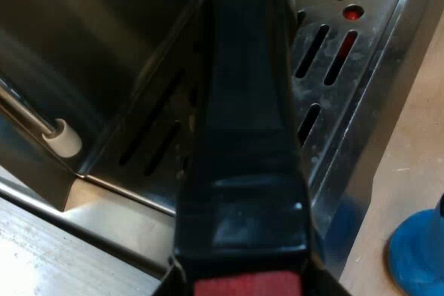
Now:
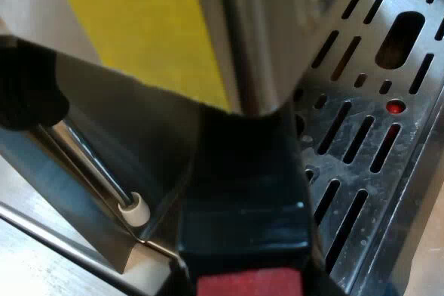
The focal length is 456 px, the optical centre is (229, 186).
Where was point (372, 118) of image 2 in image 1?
[327, 28]
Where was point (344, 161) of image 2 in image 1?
[297, 75]
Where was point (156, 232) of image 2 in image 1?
[96, 165]
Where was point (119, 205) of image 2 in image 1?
[43, 134]
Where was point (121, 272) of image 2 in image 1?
[61, 208]
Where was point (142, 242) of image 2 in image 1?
[82, 177]
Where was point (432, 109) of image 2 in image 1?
[392, 12]
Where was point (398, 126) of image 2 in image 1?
[355, 33]
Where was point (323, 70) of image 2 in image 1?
out of view
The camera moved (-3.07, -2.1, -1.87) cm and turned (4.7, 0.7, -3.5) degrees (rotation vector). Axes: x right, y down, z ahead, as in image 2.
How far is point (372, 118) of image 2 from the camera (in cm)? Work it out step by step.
In image 1: (327, 28)
Lens distortion: small
With the camera's turn undone = (327, 28) rotated by (-4.7, -0.7, 3.5) degrees = (327, 75)
Shift in x = 327 - 372 = -45 px
Pixels from centre = 327 - 229 = 98 px
Depth = (focal length × move right - pixels from centre × move ahead) / shift = (456 × (-3.07) - 98 × (-1.87)) / (-45) = (-1399.92 - (-183.26)) / (-45) = -1216.66 / (-45) = 27.0 cm
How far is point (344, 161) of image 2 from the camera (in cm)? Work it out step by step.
In image 1: (297, 75)
Lens distortion: small
With the camera's turn undone = (297, 75) rotated by (-4.7, -0.7, 3.5) degrees = (296, 118)
Shift in x = 296 - 344 = -48 px
Pixels from centre = 296 - 229 = 67 px
Depth = (focal length × move right - pixels from centre × move ahead) / shift = (456 × (-3.07) - 67 × (-1.87)) / (-48) = (-1399.92 - (-125.29)) / (-48) = -1274.63 / (-48) = 26.6 cm
